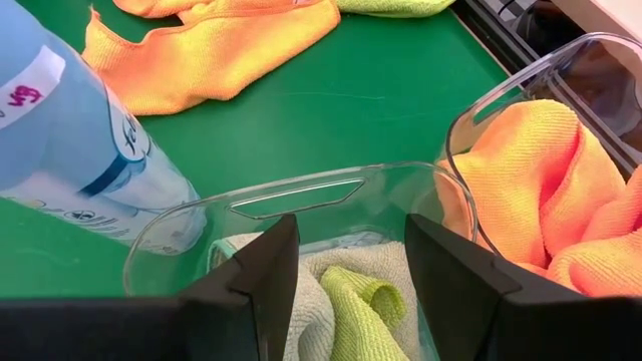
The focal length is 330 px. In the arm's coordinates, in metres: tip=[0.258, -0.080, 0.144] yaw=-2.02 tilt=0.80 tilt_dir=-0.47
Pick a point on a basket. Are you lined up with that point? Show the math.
Basket: pixel (302, 205)
Spot straight below the gripper: (336, 271)
Offset right in the picture ≈ -0.021 m
Offset up in the picture ≈ 0.067 m
Picture right, in the arm's axes = (cos(yaw), sin(yaw)) = (cos(-2.02), sin(-2.02)) = (-0.434, -0.901)
Picture up, in the arm's axes = (-sin(yaw), cos(yaw)) = (0.901, -0.434)
Move = offset right * picture right + offset up * picture up = -0.021 * (-0.434, -0.901) + 0.067 * (0.901, -0.434) = (0.069, -0.010) m
New position = tip + move = (0.258, -0.080) + (0.069, -0.010) = (0.327, -0.090) m
Length of the move = sqrt(0.069^2 + (-0.010)^2) = 0.070 m
Lined up (within 0.02 m)? 0.070 >= 0.02, so no
